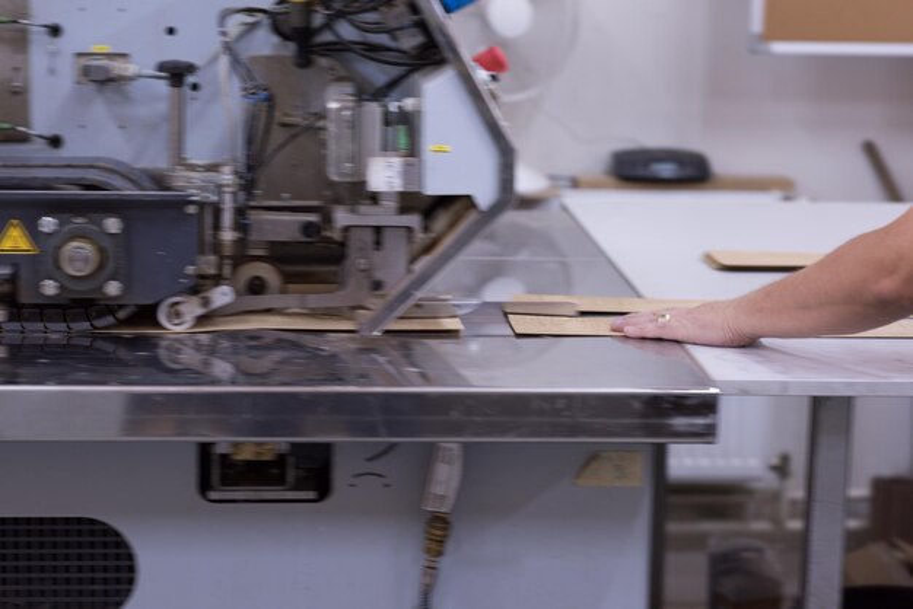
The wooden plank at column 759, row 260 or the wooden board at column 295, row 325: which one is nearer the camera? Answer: The wooden board
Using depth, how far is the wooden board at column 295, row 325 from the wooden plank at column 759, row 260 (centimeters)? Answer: Roughly 76.7 cm
